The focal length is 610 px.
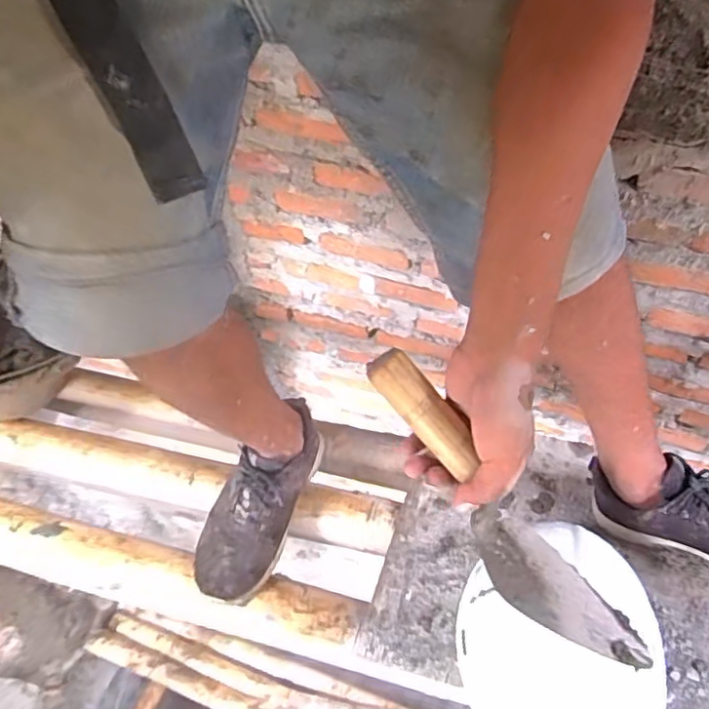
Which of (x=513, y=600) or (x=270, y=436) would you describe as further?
(x=270, y=436)

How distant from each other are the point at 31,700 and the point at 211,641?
1.997 ft

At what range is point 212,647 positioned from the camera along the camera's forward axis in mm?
2410

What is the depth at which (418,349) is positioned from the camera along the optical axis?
1151 millimetres

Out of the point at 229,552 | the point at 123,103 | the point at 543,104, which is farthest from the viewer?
the point at 229,552

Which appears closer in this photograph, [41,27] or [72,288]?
[41,27]

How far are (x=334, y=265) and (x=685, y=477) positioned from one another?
2.153 ft

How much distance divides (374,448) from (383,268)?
30.8 cm

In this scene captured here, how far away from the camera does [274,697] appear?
2258mm

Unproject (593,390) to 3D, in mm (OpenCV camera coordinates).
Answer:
(247, 37, 606)

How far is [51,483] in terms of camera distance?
7.200ft

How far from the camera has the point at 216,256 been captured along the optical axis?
0.49 metres

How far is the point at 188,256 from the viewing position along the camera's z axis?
1.507ft

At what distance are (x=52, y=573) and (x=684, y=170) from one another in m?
0.96

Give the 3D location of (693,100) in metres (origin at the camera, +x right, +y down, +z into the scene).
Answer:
(0.364, -0.272, 0.611)

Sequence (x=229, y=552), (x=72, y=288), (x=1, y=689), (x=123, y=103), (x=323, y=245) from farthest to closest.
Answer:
(x=1, y=689), (x=323, y=245), (x=229, y=552), (x=72, y=288), (x=123, y=103)

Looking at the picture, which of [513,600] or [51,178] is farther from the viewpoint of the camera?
[513,600]

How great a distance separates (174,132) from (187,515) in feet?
7.55

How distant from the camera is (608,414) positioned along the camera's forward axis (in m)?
0.62

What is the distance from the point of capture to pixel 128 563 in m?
0.83

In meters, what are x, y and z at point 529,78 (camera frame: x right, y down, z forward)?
(0.105, -0.165, 0.354)

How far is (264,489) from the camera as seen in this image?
79.1cm

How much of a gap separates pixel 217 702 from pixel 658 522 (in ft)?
6.72
